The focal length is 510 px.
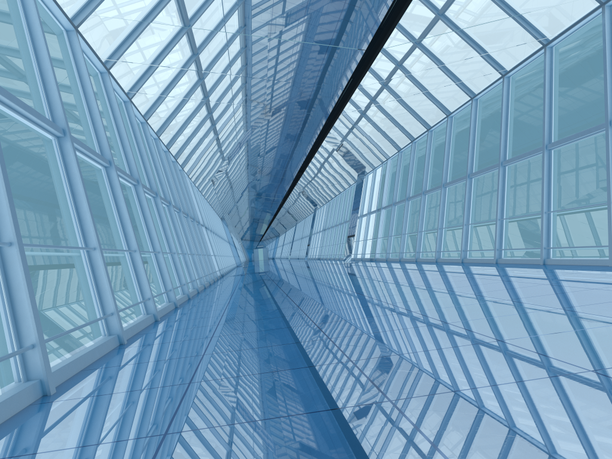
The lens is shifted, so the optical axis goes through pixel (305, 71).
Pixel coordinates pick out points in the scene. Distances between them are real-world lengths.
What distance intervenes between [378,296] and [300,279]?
23.2 feet

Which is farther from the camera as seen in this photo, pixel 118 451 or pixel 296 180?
pixel 296 180

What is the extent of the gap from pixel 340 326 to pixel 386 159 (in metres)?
19.8

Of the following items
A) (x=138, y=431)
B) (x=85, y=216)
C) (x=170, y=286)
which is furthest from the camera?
(x=170, y=286)

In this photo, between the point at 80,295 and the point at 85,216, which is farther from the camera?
the point at 80,295

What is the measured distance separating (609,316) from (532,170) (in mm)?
35307

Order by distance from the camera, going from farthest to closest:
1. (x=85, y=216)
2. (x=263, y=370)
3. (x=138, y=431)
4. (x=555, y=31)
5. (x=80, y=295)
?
(x=80, y=295), (x=555, y=31), (x=85, y=216), (x=263, y=370), (x=138, y=431)

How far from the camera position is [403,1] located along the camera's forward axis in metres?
6.78

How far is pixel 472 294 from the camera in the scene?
6.11 metres

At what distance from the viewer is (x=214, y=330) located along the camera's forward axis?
537 cm

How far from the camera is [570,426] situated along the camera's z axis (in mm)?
1816

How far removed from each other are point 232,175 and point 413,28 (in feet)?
51.6

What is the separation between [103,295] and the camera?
17.0 feet

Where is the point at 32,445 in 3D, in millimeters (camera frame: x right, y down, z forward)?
(-1209, 1653, 2237)

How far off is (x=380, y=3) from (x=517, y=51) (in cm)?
578

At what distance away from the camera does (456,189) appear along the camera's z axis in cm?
3339

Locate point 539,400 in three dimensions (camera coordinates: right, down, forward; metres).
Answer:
(0.98, 1.38, 2.13)

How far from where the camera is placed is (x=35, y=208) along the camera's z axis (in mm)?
25399

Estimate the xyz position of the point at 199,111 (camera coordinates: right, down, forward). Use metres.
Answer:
(-2.60, 0.97, 12.36)

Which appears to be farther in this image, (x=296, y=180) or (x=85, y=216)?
(x=296, y=180)

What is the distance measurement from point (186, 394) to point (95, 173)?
22280 mm

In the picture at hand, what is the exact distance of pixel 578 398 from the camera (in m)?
2.09

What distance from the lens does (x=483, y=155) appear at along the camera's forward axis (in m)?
35.4
